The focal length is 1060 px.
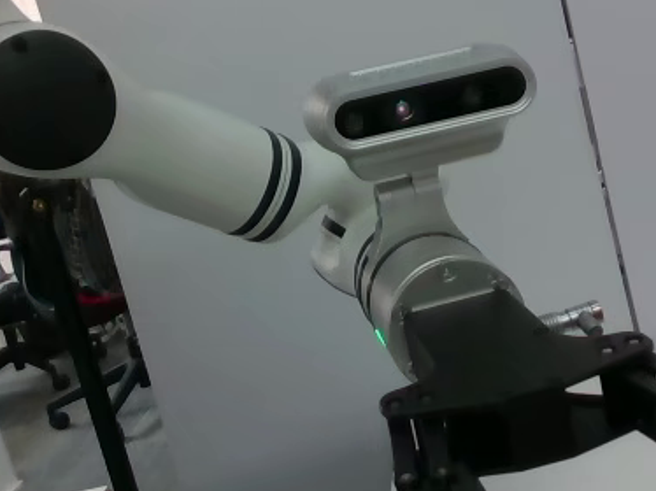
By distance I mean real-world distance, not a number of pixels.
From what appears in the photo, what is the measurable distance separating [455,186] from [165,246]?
0.238 meters

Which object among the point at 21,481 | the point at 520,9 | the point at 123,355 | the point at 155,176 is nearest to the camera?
the point at 155,176

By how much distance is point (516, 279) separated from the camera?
2.732 ft

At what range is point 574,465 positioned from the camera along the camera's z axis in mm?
662

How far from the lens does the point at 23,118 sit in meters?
0.424

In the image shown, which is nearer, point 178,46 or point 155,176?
point 155,176

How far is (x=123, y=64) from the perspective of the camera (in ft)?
2.753

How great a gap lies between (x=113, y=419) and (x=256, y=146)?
1.248 meters

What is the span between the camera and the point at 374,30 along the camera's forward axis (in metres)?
0.804

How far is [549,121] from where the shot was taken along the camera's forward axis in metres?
0.801

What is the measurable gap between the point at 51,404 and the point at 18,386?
1.902 ft

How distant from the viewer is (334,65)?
81.5 cm

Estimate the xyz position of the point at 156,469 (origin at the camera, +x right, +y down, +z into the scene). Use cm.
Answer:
(-44.4, 58.0, 281.0)

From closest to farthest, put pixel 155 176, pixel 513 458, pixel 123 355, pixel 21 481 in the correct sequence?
pixel 513 458 → pixel 155 176 → pixel 21 481 → pixel 123 355

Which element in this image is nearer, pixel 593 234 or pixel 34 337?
pixel 593 234

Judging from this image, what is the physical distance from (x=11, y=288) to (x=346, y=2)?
3.159 m

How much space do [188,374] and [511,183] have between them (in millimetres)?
306

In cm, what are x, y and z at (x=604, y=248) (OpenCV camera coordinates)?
(21.3, 0.2, 81.7)

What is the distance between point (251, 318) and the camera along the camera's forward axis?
0.862m

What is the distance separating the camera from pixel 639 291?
0.821m

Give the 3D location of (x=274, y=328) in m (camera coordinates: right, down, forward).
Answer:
(-0.043, 0.067, 0.861)

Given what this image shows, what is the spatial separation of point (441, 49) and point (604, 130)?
5.41 inches

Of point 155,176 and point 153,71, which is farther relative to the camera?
point 153,71
